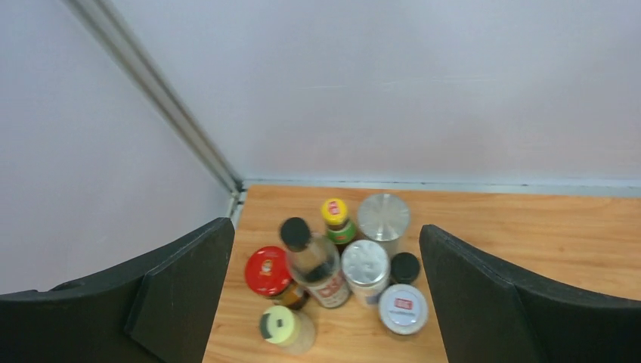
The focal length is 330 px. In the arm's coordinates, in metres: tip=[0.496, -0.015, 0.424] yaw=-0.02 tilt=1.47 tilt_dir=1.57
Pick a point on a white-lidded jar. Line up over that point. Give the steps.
White-lidded jar: at (363, 260)
Spot straight below the gripper: (374, 348)
Offset right in the picture ≈ -0.001 m
Offset up in the picture ≈ 0.080 m
Picture right, in the arm's axes = (cos(yaw), sin(yaw)) = (cos(-0.02), sin(-0.02)) = (1.000, -0.020)
Picture up, in the arm's axes = (-sin(yaw), cos(yaw)) = (0.020, 1.000)
Move = offset right × picture right + offset up × picture up = -0.001 × (1.000, -0.020) + 0.080 × (0.020, 1.000) = (0.001, 0.080) m
Target = tip + move = (0.496, -0.015) + (0.001, 0.080) = (0.497, 0.065) m
Distance to move = √(0.001² + 0.080²) = 0.080 m
Lined up before moving (within 0.02 m)? 0.080 ≥ 0.02, so no
